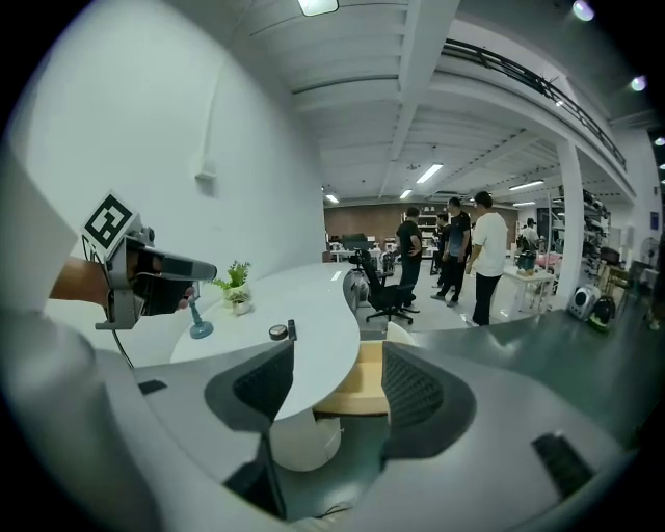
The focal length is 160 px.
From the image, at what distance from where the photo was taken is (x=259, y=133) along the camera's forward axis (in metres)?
0.817

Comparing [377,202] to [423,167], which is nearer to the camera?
[423,167]

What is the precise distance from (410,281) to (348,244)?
2327mm

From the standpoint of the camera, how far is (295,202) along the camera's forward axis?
143.6cm

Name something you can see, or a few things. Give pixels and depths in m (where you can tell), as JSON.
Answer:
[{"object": "compact", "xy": [278, 334], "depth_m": 0.367}, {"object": "drawer", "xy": [364, 391]}]

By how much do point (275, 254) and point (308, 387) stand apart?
1010mm

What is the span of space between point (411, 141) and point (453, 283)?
8.596 feet

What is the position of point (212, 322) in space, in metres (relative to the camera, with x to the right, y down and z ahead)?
(-0.417, 0.189, 0.432)

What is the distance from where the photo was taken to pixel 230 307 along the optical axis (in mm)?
537

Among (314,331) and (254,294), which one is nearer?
(314,331)

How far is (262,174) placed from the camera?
3.006 ft

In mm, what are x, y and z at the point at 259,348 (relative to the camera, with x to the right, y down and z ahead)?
(-42, 44, 74)

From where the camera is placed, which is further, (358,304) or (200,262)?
(358,304)

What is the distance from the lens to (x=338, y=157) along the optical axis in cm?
284.6

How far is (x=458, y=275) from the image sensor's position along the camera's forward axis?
7.393 ft

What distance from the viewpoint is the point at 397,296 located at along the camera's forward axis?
1.885 m

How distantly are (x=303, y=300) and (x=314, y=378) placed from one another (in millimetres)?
366

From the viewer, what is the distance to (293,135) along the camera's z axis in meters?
1.309
